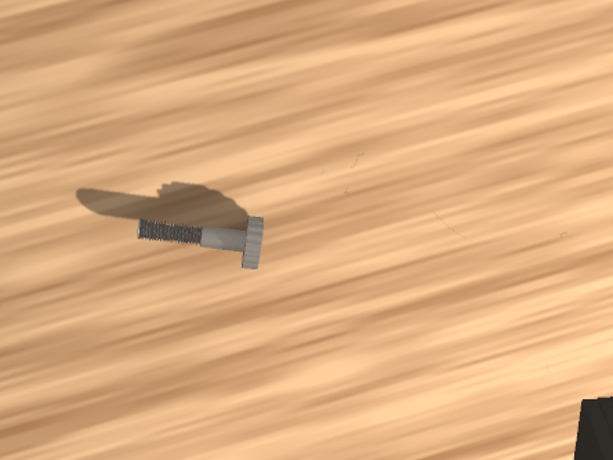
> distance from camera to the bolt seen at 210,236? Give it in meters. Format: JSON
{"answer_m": 0.241}
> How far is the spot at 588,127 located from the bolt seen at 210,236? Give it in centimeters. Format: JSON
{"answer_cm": 11.2}
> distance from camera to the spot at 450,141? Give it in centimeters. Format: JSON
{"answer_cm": 25.0}
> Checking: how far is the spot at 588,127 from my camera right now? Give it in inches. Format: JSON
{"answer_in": 9.9}
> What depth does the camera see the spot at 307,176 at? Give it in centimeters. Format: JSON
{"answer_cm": 24.9}
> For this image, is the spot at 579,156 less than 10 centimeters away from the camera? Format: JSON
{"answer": false}
